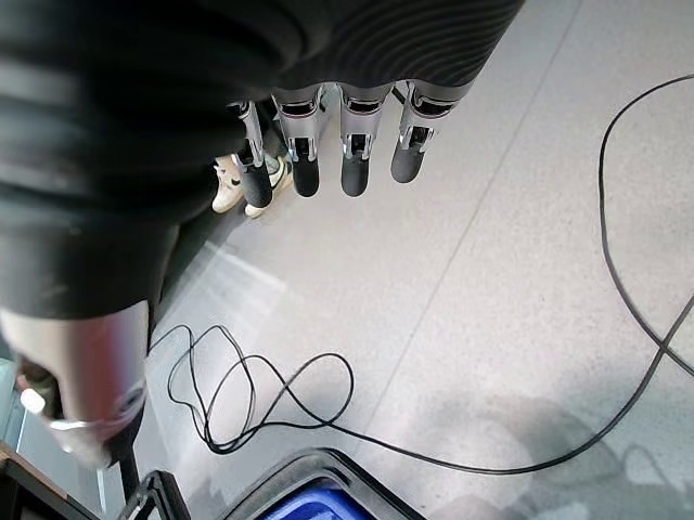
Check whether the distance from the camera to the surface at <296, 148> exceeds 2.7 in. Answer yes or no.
yes
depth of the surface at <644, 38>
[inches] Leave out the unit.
24.5
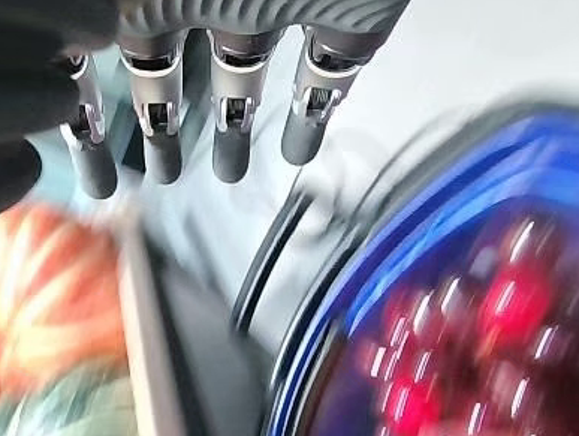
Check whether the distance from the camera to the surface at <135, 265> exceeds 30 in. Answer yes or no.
no
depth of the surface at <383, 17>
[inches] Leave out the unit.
3.9
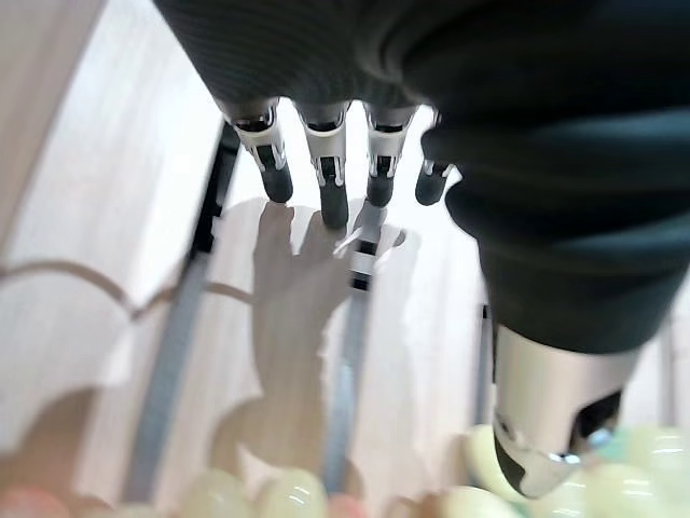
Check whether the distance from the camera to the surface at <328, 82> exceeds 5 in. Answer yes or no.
no
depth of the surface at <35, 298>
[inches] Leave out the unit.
4.9
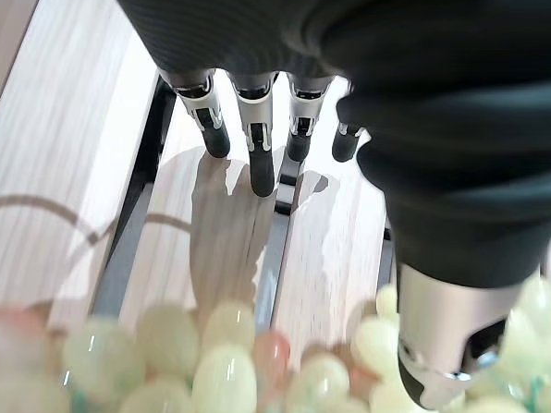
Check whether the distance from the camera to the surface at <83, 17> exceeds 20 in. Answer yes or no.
no
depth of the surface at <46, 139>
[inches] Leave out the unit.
6.1
